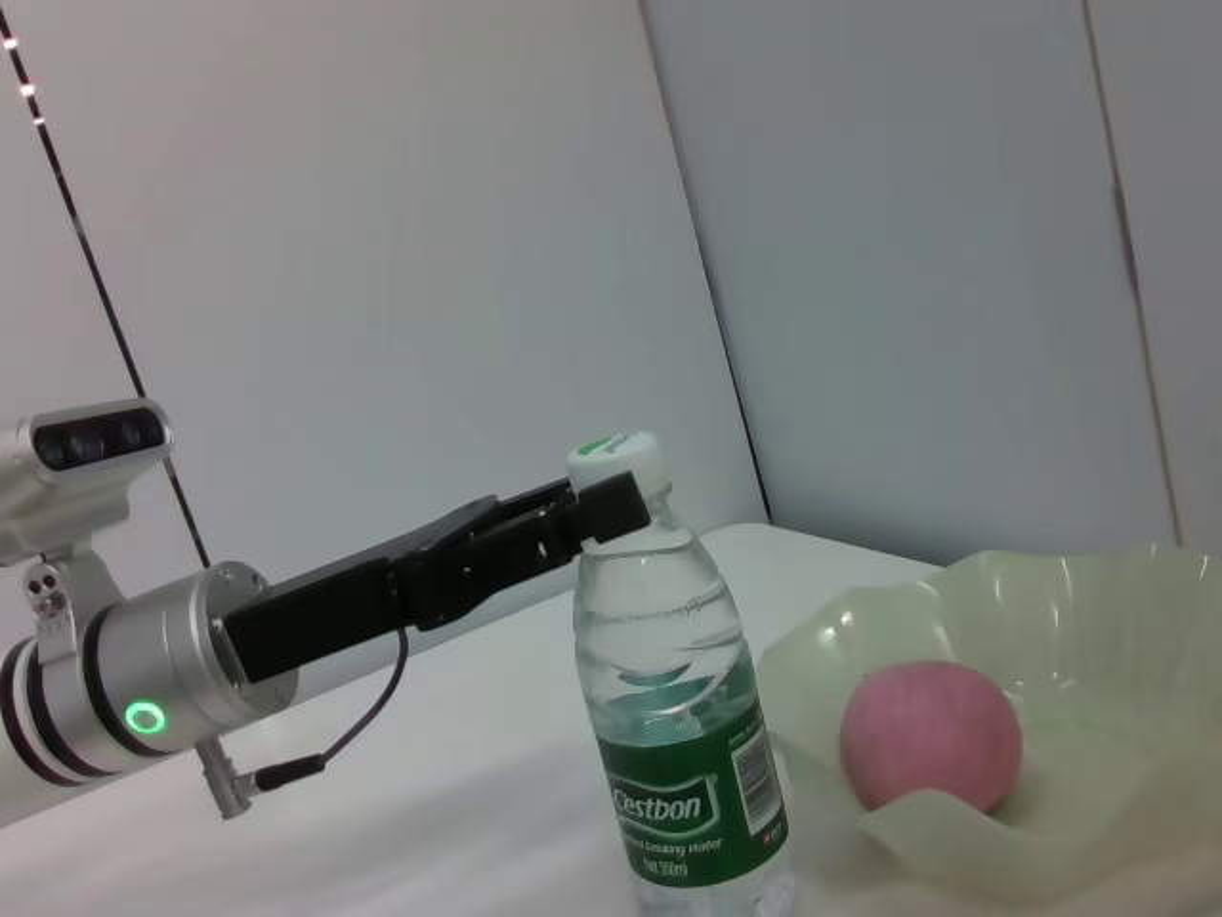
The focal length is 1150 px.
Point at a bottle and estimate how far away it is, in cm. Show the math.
Pixel: (663, 658)
Edges: (586, 705), (751, 663)
Size in the image = √((751 - 586)² + (705 - 663)²) = 170 px
Real size ≈ 6.0 cm
Distance = focal length · real size / size in the image = 1150 · 6.0 / 170 = 40.6 cm
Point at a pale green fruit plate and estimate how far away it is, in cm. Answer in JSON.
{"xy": [1100, 644], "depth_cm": 51.1}
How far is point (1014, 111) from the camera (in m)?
0.562
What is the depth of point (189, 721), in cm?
39.2
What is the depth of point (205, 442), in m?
0.738
